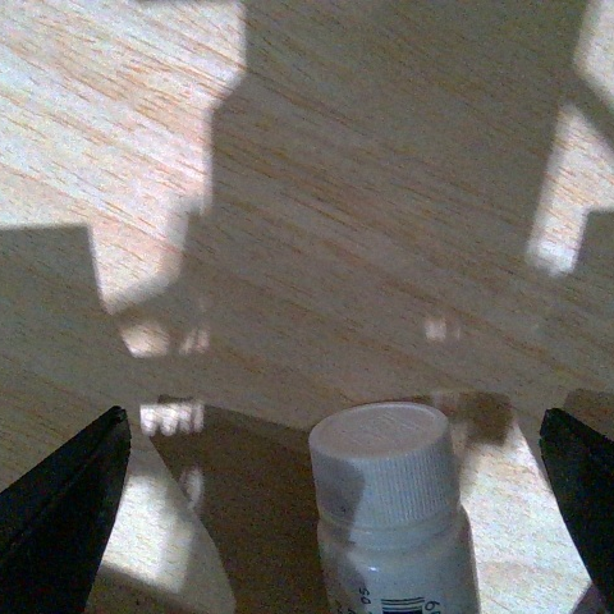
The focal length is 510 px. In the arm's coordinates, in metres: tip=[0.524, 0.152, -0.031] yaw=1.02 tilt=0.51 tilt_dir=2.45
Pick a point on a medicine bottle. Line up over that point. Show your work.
Medicine bottle: pixel (383, 466)
Going straight down, the gripper lands at: (330, 424)
Offset right in the picture ≈ 0.008 m
Offset up in the picture ≈ -0.005 m
Picture right, in the arm's axes = (cos(yaw), sin(yaw)) = (cos(1.02), sin(1.02)) = (0.523, 0.852)
Picture up, in the arm's axes = (-sin(yaw), cos(yaw)) = (-0.852, 0.523)
Move = offset right · picture right + offset up · picture up = 0.008 · (0.523, 0.852) + (-0.005) · (-0.852, 0.523) = (0.008, 0.004) m
Goal = tip + move = (0.524, 0.152) + (0.008, 0.004) = (0.532, 0.156) m
Length of the move = √(0.008² + 0.004²) = 0.009 m
Lined up before the move (within 0.02 m)? 0.009 < 0.02, so yes
